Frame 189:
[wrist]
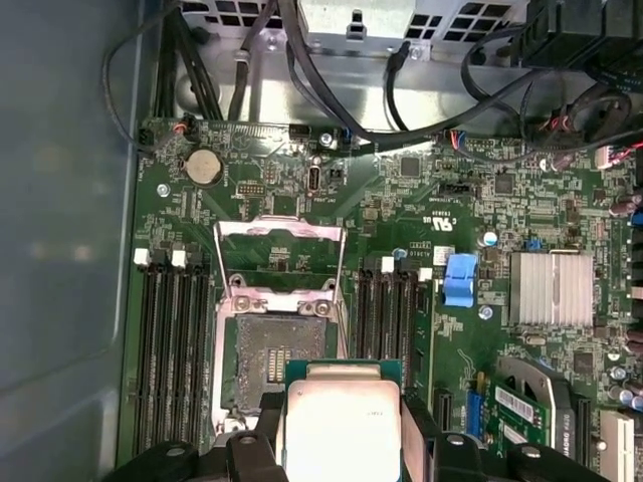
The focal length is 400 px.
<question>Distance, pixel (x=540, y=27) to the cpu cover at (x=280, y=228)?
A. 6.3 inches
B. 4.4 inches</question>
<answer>A</answer>
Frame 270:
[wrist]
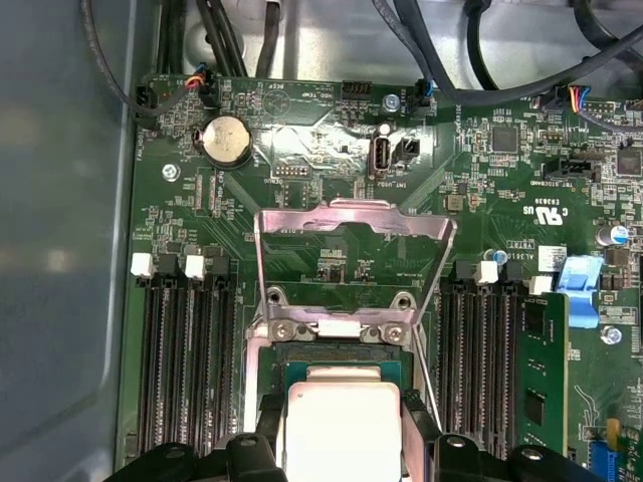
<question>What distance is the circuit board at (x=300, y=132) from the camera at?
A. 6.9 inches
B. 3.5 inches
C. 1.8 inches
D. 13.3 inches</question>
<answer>A</answer>
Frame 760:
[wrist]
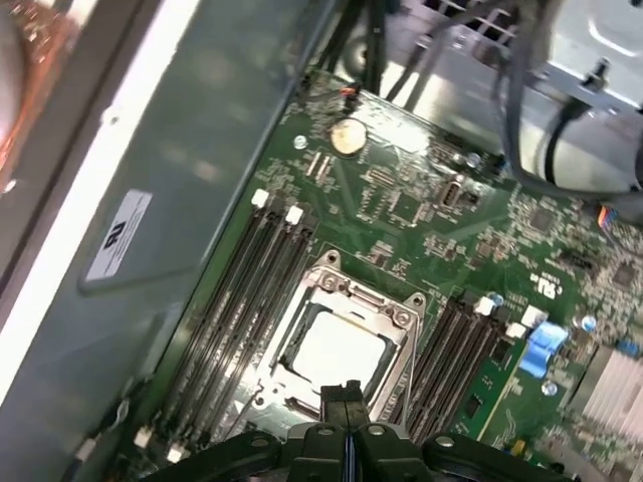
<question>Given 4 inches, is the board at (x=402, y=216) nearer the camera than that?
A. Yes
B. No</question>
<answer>B</answer>
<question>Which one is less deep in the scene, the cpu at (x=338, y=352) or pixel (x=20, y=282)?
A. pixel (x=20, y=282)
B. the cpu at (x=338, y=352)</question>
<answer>A</answer>
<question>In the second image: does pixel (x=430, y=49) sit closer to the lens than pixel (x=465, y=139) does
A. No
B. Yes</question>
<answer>B</answer>
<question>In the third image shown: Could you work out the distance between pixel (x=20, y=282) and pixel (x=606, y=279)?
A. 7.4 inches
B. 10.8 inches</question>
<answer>B</answer>
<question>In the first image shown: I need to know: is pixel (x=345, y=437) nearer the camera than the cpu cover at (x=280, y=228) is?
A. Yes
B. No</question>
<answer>A</answer>
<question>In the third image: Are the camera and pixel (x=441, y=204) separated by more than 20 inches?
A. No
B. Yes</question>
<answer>A</answer>
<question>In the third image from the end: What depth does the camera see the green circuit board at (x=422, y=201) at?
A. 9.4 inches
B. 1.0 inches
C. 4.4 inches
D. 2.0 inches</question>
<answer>A</answer>
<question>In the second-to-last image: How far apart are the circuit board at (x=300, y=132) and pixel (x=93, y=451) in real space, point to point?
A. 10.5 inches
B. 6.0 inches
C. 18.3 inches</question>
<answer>B</answer>
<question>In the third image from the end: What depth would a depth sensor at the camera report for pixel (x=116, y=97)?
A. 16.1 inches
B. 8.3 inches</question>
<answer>B</answer>
